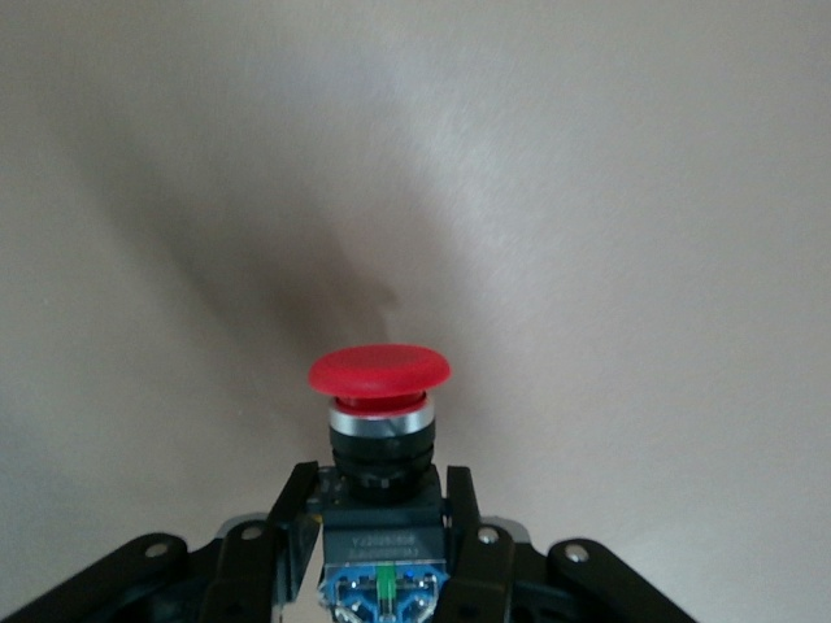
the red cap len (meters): 0.04
